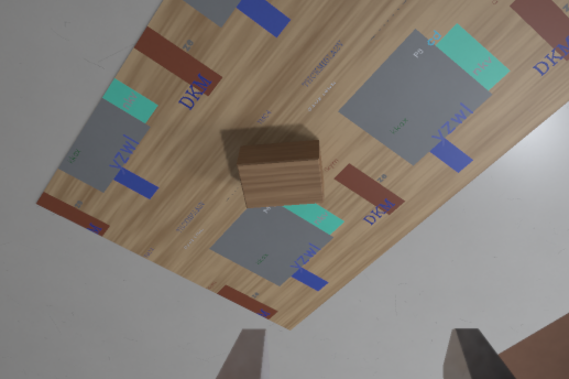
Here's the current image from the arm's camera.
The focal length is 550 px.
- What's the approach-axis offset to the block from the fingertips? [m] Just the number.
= 0.263
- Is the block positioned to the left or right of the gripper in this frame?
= left
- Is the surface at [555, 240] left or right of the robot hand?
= right
